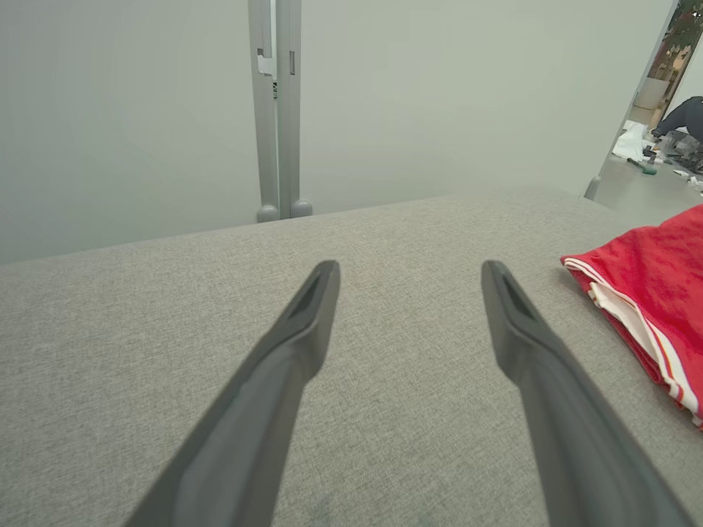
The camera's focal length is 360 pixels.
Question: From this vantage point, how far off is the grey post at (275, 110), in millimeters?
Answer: 602 millimeters.

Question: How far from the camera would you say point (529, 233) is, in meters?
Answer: 0.402 meters.

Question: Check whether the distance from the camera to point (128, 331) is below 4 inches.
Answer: No.

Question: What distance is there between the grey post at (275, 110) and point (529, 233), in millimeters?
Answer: 449 millimeters.

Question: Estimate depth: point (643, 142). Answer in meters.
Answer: 2.327 meters.

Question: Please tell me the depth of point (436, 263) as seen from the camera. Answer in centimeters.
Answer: 32.9 centimeters.

